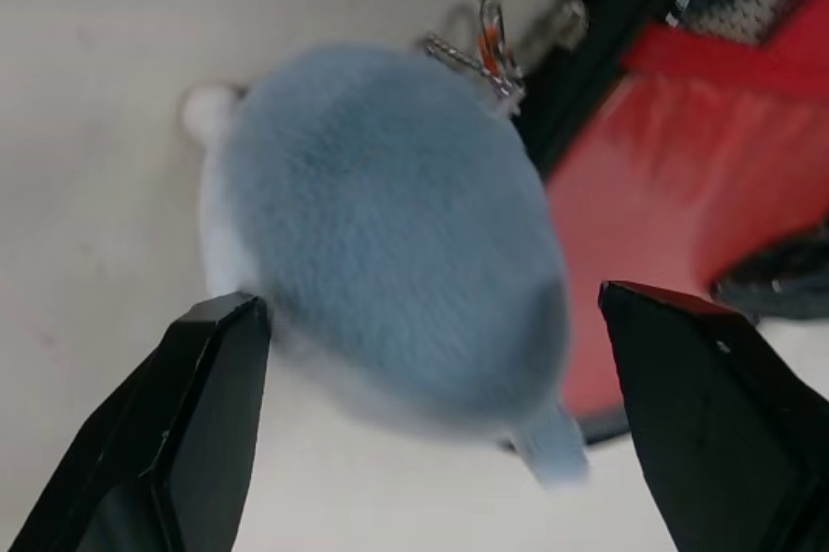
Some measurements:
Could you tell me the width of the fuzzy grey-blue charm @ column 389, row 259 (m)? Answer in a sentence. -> I'd put it at 0.058 m.
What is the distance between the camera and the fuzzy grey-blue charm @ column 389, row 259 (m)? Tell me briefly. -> Estimated at 0.093 m.
